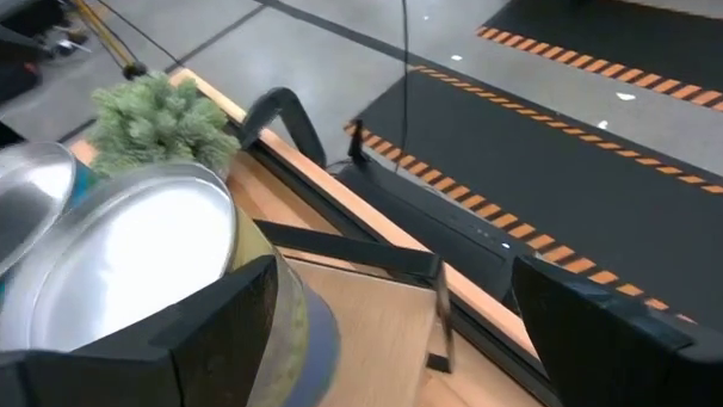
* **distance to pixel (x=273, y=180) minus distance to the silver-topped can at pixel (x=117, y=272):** 1.2 feet
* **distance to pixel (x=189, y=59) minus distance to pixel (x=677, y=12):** 2.5 feet
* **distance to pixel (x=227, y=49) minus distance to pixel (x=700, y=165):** 3.7 feet
